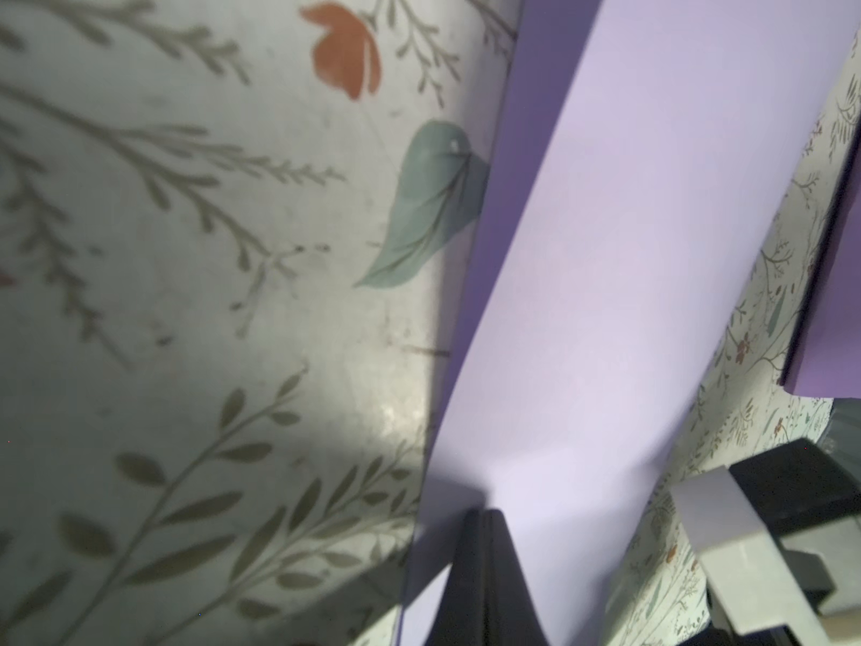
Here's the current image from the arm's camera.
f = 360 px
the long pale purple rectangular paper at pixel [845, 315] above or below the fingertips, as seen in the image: Above
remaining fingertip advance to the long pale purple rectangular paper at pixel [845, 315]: 17 centimeters
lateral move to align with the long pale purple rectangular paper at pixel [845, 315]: Right 26 centimeters
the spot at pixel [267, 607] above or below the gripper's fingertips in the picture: Below
